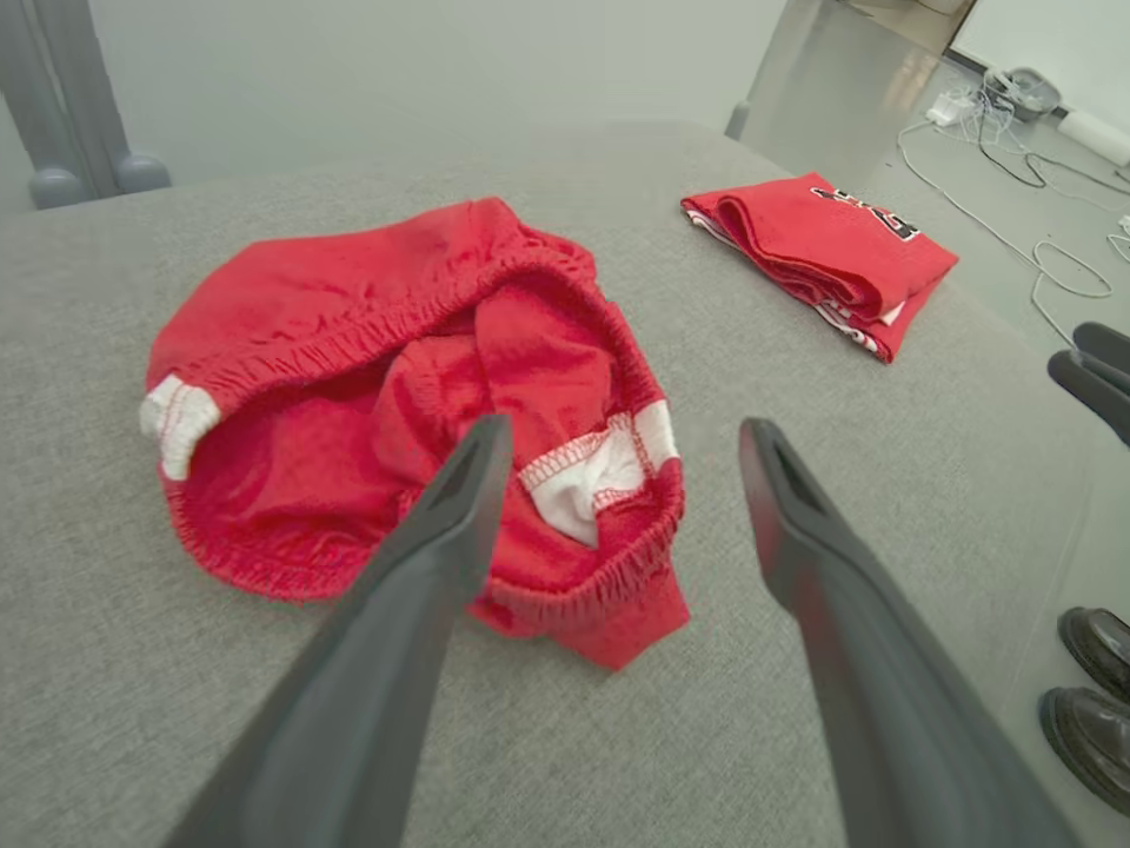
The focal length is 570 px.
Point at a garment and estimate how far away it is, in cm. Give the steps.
Pixel: (366, 337)
Edges: (151, 349), (678, 459)
Span in the image = √((678 - 151)² + (459 - 349)²) = 538 px
True span ≈ 16.4 cm
Depth = focal length · true span / span in the image = 570 · 16.4 / 538 = 17.4 cm
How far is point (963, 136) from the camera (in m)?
2.18
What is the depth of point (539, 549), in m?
0.16
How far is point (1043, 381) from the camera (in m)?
0.43
